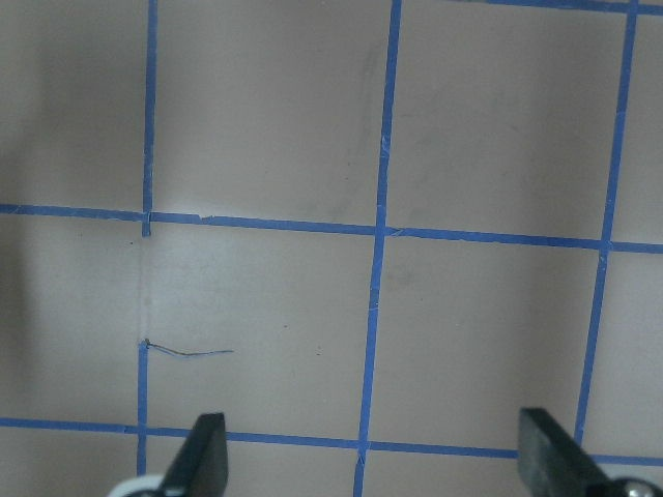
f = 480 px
point (163, 165) range from camera (centimeters) = 50.0
point (332, 212) distance from viewpoint (centimeters) = 50.5
depth of point (293, 28) (centimeters) = 48.3
point (460, 62) depth value (centimeters) = 48.6
point (453, 109) z distance from camera (centimeters) = 49.2
